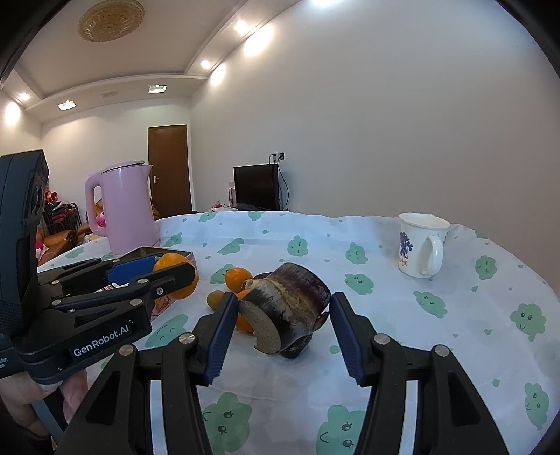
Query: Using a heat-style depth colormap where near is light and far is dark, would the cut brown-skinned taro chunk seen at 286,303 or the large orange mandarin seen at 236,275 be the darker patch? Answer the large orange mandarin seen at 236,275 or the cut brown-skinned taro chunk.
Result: The large orange mandarin.
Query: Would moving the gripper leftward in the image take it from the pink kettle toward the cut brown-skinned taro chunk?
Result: No.
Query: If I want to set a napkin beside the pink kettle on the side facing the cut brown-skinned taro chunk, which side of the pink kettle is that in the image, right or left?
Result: Right.
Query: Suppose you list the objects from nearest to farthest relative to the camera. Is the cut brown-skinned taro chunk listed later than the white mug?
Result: No.
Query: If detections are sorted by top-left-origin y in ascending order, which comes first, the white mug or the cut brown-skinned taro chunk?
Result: The white mug.
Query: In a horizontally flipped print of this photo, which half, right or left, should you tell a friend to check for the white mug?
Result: Left.
